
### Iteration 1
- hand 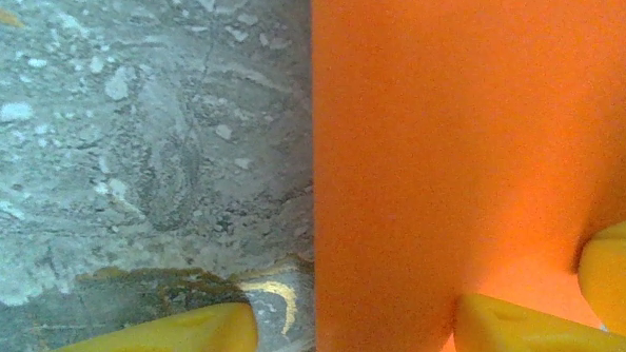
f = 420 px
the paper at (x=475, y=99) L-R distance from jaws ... Right by 26 millimeters.
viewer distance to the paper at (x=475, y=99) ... 84 millimeters.

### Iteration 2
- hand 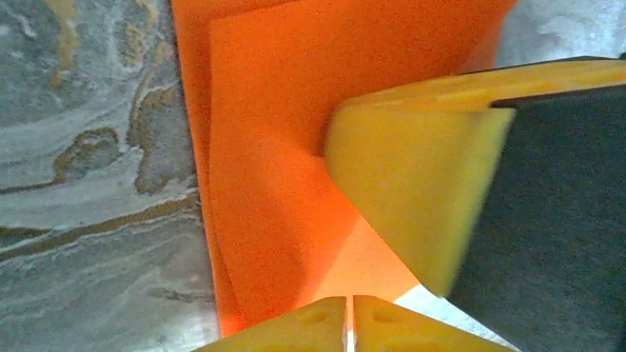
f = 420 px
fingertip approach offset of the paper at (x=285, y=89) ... 10 millimeters.
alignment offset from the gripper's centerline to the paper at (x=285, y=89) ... Left by 13 millimeters and up by 50 millimeters.

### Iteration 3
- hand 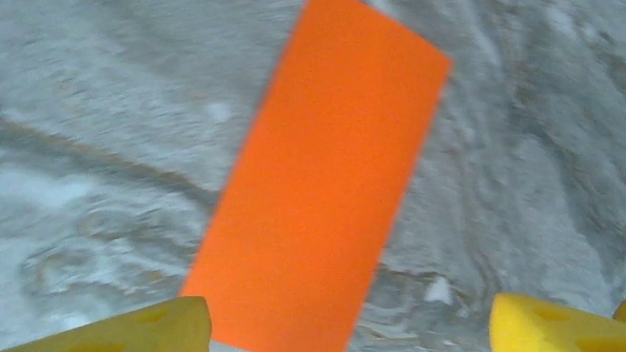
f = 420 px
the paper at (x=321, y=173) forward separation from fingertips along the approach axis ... 138 millimeters.
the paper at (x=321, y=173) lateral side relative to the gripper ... Left.

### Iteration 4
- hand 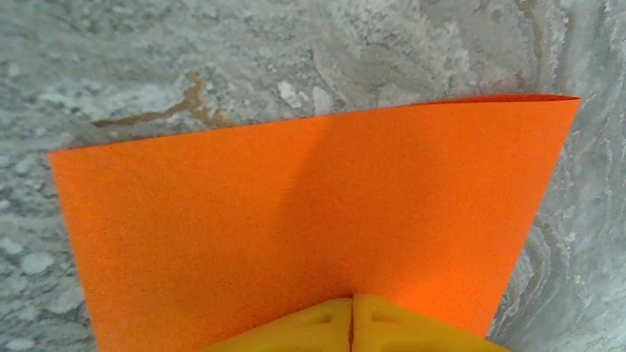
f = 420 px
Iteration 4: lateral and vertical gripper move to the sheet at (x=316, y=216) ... Left by 6 millimeters and up by 31 millimeters.
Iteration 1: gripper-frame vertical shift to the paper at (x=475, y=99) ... Up by 47 millimeters.
